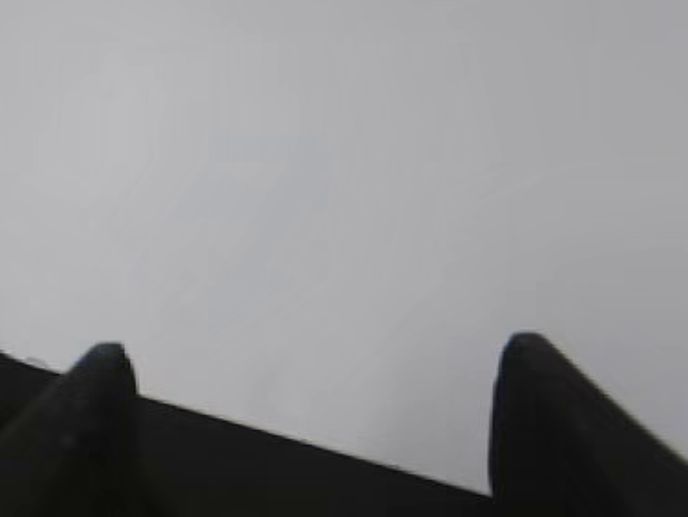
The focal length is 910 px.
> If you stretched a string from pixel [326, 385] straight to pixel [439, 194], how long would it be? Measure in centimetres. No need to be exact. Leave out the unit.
8
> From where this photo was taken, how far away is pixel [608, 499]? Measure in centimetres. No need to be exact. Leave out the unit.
8
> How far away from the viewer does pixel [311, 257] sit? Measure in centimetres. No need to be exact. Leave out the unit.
30
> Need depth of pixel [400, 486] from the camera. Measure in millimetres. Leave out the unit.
300
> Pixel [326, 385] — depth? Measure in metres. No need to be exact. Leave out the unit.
0.29
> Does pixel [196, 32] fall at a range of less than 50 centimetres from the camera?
yes
